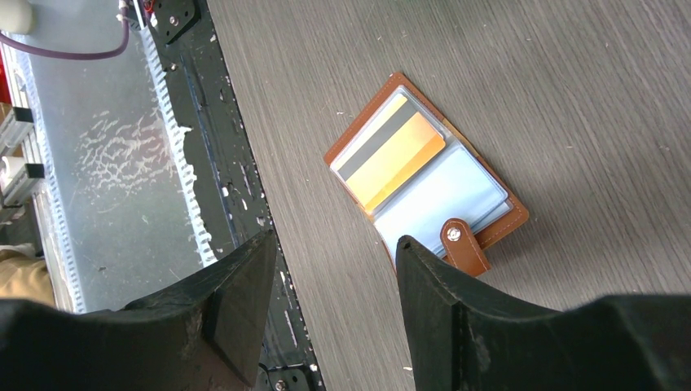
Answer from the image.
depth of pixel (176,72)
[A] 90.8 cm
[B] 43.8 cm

B

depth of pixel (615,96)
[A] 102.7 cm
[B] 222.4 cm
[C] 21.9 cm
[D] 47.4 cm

C

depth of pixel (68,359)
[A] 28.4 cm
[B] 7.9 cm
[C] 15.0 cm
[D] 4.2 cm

D

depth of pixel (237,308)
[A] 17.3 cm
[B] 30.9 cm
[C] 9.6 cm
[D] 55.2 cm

C

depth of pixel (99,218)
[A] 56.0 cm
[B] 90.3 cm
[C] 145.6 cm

A

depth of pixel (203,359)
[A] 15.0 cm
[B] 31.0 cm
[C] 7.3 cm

C

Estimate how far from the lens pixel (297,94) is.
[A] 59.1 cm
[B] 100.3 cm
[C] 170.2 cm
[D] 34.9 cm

D

